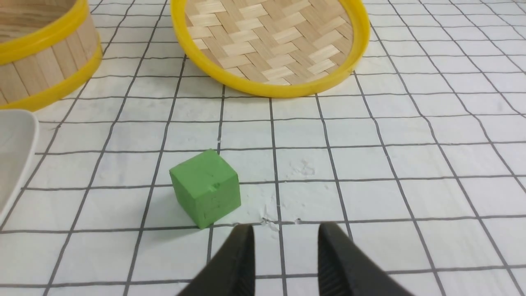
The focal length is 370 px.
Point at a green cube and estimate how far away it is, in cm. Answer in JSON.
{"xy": [205, 181], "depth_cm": 24.6}
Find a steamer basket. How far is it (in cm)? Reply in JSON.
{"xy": [278, 47], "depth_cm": 42.9}
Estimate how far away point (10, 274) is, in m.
0.234
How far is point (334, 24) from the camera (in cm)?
45.1
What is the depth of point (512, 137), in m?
0.336
